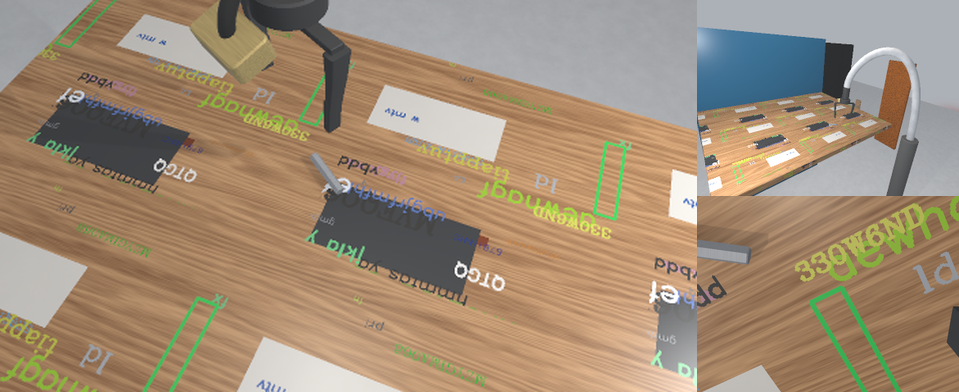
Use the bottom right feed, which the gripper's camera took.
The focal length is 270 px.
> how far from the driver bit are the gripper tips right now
About 7.5 centimetres.
